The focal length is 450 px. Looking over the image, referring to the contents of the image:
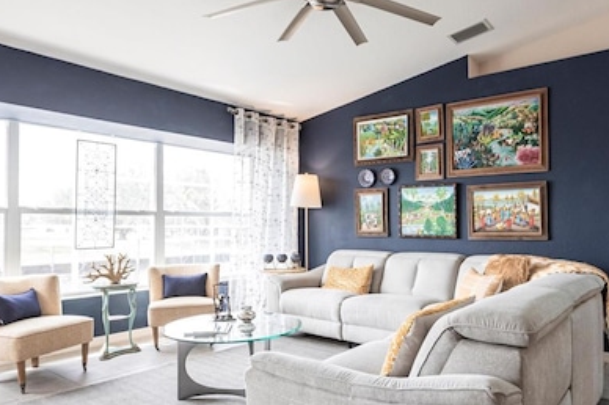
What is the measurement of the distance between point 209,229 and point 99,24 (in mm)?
2721

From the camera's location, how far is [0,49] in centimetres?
381

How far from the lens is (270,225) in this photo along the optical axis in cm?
577

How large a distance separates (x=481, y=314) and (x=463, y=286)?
2417 millimetres

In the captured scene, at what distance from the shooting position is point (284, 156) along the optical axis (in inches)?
236

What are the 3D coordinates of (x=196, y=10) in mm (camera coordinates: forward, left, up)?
(3447, 754, 1356)

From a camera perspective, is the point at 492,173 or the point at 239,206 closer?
the point at 492,173

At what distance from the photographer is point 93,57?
13.7 ft

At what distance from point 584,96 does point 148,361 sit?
444 cm

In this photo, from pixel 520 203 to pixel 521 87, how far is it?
1.09m

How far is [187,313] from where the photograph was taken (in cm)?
434

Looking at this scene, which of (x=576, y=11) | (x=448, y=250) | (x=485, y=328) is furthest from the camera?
(x=448, y=250)

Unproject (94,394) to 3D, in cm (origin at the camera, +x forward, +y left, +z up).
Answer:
(314, 145, -135)

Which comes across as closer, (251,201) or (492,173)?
(492,173)

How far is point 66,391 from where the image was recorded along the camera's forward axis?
3236mm

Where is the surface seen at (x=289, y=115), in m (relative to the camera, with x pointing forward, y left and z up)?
(6.04, 0.17, 1.10)

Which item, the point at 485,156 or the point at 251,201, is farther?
the point at 251,201

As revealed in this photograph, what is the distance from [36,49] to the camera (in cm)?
395

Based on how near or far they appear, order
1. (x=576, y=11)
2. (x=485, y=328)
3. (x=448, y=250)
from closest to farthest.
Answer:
(x=485, y=328) → (x=576, y=11) → (x=448, y=250)

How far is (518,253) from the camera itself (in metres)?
4.20

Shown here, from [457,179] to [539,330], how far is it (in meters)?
3.41

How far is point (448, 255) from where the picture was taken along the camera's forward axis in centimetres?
447

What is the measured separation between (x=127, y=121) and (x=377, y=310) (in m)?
2.97
